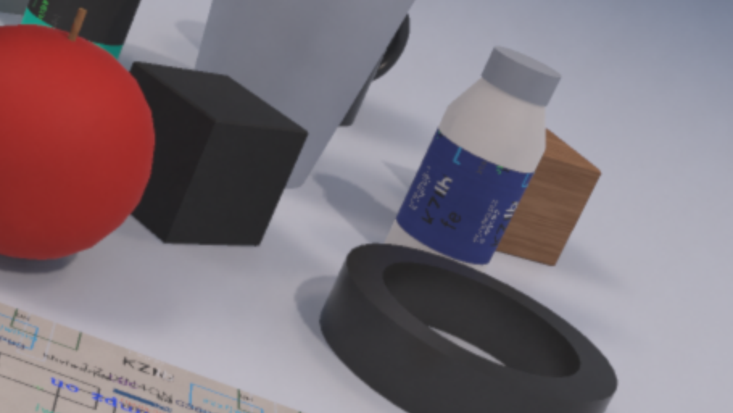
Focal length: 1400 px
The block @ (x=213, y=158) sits 499 millimetres from the camera.
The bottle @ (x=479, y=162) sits 572 millimetres from the camera.
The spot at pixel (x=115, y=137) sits 413 millimetres from the camera.
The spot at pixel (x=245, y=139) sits 506 millimetres from the camera.
